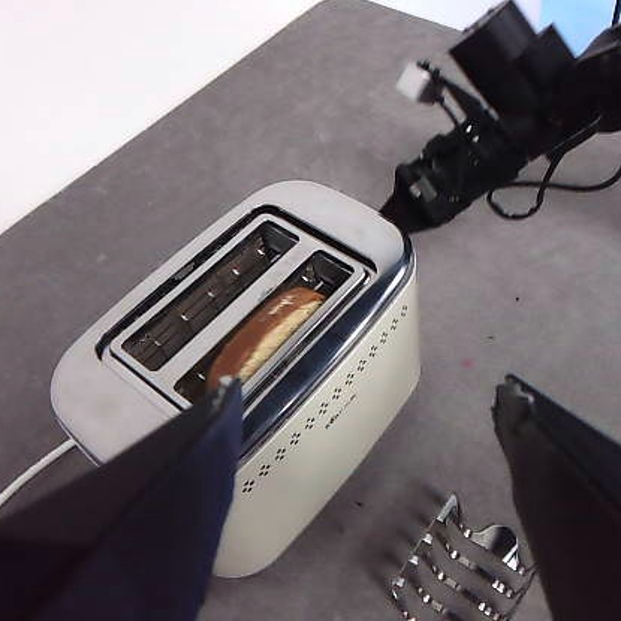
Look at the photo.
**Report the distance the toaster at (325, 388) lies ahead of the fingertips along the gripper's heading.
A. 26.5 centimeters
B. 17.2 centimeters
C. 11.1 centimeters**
A

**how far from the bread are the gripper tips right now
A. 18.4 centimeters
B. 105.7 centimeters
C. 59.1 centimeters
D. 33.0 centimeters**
D

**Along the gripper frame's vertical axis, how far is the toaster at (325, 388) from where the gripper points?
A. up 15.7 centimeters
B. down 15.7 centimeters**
B

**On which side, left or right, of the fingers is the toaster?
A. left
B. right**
A

